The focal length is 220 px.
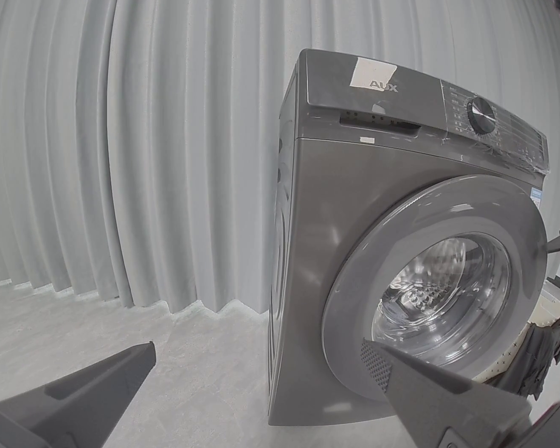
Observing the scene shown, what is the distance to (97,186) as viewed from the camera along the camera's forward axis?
2.357 feet

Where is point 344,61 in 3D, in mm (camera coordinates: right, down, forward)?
(90, -212, 250)

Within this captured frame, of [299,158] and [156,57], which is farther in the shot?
[156,57]

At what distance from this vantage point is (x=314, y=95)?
25.2cm

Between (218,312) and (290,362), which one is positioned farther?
(218,312)

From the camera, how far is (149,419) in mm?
424

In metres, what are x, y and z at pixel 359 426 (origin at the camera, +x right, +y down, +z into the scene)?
(0.252, 0.582, 0.485)

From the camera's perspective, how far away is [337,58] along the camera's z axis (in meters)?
0.249

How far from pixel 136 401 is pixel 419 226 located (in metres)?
0.844

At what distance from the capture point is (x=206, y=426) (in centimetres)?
45.0

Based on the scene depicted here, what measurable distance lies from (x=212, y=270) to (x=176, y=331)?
30.1 centimetres

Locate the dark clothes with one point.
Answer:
[542,350]

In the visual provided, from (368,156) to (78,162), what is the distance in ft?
3.231

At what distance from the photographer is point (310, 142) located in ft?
0.911

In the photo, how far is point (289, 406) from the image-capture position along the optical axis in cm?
43.7

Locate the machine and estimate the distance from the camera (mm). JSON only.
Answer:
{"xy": [398, 249], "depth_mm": 303}

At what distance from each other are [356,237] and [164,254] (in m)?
0.761

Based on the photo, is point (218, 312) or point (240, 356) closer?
point (240, 356)

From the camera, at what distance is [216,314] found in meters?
0.931
